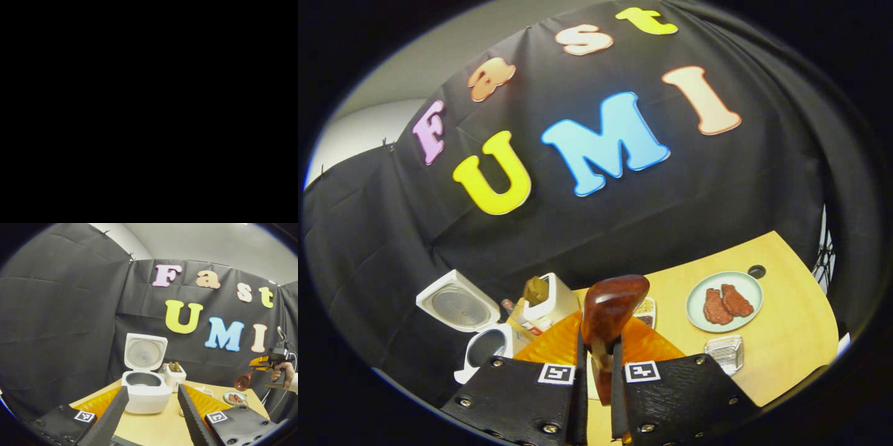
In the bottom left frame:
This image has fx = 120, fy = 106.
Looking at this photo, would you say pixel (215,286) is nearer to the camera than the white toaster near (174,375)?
No
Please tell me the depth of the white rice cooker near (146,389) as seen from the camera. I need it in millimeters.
Around 489 mm.
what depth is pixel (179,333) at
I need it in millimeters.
1066 mm or so.
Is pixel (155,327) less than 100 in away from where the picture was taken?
Yes
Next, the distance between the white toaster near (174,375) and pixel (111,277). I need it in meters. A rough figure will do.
I get 1.19 m.
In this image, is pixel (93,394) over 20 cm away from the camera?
Yes
